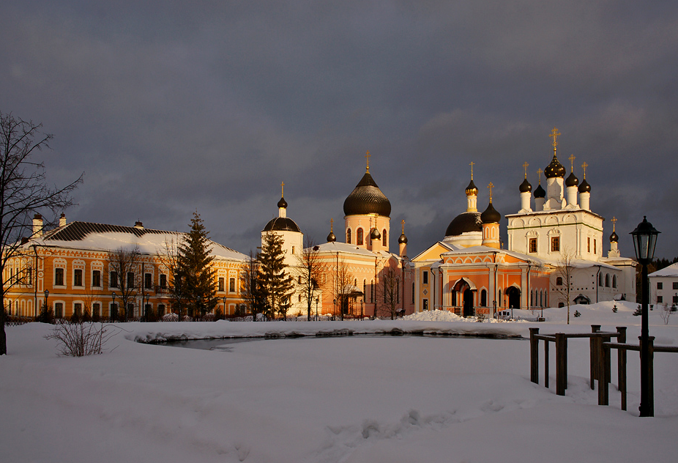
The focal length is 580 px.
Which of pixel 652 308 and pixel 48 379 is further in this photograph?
pixel 652 308

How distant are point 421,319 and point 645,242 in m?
26.6

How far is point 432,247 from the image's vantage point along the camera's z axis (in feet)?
167

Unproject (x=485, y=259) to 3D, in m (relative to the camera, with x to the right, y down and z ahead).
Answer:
(11.12, 2.15, 44.19)

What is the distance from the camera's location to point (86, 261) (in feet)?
126

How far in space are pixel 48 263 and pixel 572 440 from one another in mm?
36952

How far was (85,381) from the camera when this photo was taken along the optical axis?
30.8 feet

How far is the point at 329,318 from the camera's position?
40.4 m

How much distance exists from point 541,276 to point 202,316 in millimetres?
27059

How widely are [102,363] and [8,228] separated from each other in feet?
14.7

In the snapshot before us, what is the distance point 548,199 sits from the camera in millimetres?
52917

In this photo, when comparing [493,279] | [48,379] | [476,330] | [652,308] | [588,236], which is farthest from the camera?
[588,236]

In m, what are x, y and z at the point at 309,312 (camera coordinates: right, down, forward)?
(-1.87, 5.09, 36.36)

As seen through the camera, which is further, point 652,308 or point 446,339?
point 652,308

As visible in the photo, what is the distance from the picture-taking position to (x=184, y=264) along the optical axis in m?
38.7

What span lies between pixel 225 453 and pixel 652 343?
6.24m

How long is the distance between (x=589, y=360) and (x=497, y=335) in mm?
10751

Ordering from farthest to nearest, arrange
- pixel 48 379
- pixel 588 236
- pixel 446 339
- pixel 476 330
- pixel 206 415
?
1. pixel 588 236
2. pixel 476 330
3. pixel 446 339
4. pixel 48 379
5. pixel 206 415

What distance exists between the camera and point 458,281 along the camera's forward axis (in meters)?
45.5

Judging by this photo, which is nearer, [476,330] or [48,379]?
[48,379]

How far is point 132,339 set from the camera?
757 inches

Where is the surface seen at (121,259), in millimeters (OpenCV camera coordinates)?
(-14353, 1862, 37927)

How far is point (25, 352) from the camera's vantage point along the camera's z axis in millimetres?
13076
